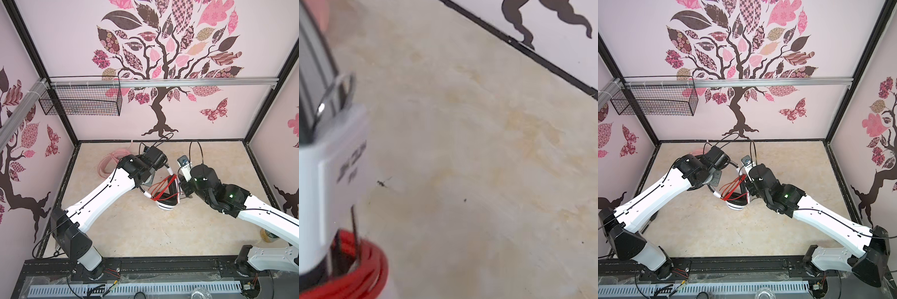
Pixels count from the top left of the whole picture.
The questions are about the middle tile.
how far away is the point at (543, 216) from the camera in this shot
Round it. About 0.45 m from the camera.
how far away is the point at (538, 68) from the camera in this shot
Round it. About 0.57 m from the camera.
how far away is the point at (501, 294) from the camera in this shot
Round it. About 0.39 m from the camera.
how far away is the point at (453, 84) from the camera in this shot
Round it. About 0.51 m from the camera.
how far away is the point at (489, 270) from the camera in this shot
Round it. About 0.40 m from the camera.
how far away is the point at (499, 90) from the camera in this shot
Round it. About 0.52 m from the camera.
